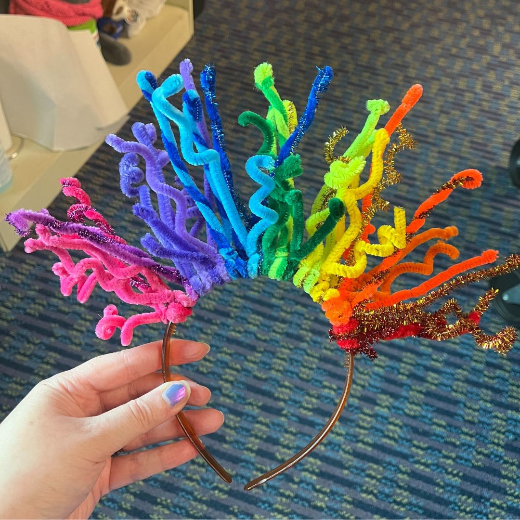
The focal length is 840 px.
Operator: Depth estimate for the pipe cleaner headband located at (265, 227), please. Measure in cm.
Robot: Roughly 51.4 cm.
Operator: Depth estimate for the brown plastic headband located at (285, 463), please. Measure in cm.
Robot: Roughly 58.9 cm.
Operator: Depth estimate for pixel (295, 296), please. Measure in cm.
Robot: Roughly 87.6 cm.
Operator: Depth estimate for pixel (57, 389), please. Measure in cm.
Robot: Roughly 58.3 cm.
